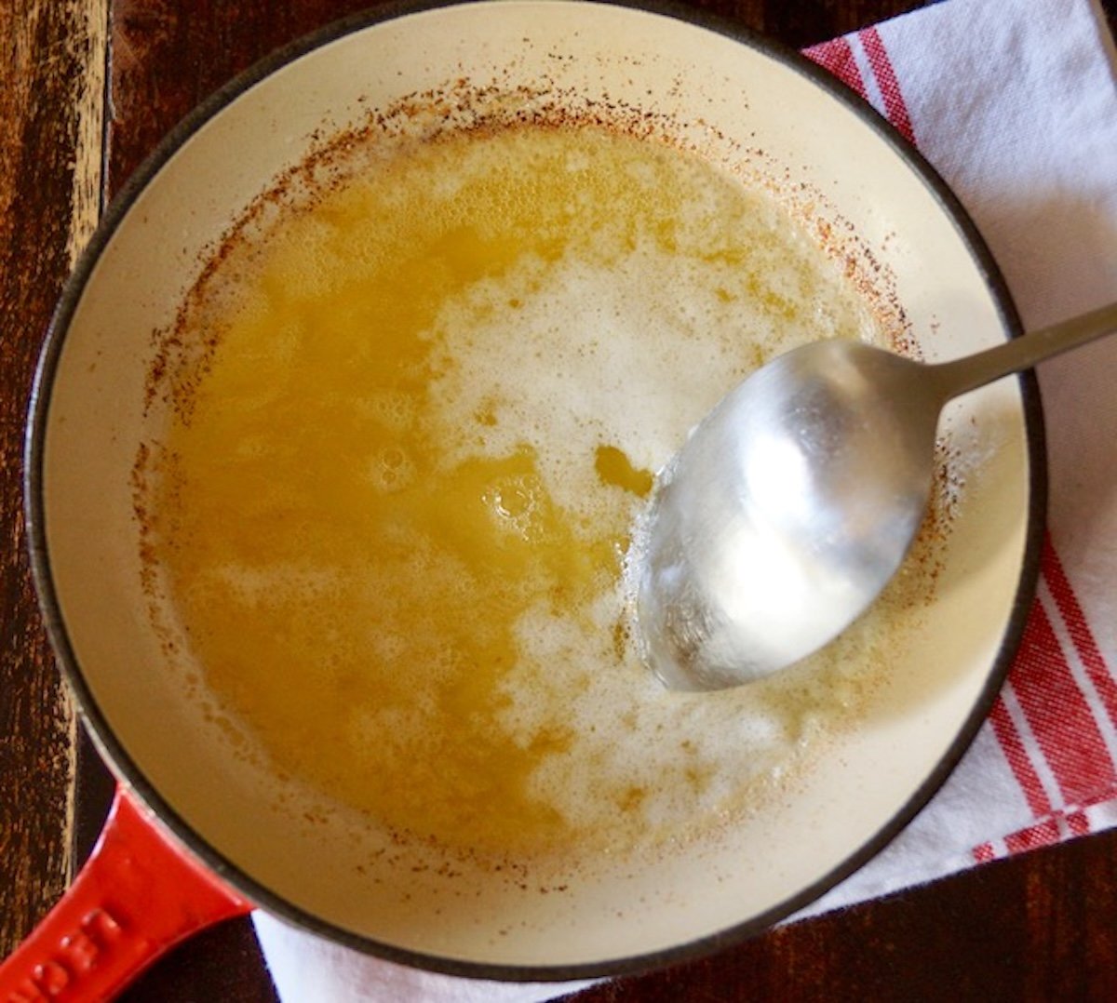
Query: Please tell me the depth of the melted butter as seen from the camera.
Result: About 36.9 cm.
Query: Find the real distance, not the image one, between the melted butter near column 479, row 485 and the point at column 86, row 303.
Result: About 8.5 cm.
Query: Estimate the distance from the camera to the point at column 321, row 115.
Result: About 36.1 cm.
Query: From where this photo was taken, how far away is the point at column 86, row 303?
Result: About 34.3 cm.
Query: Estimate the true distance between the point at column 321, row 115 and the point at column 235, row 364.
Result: About 5.3 cm.
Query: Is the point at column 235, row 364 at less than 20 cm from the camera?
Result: No.
